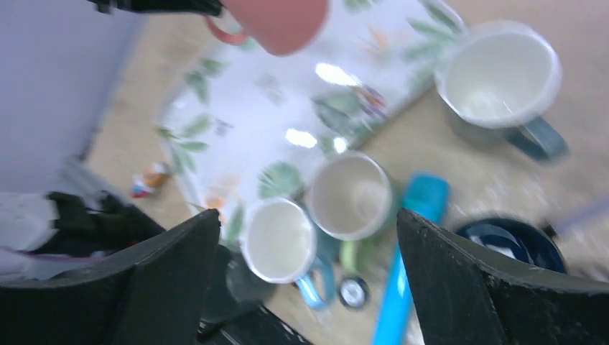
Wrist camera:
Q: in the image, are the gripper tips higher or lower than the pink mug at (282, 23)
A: lower
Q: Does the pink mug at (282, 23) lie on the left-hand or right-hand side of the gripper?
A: left
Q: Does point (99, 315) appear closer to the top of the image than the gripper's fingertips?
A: no
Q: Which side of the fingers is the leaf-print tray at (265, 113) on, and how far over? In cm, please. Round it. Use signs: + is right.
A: -7
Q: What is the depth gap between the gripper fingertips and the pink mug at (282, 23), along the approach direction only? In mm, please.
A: 192
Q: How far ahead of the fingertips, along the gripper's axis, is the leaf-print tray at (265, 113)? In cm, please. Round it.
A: 31
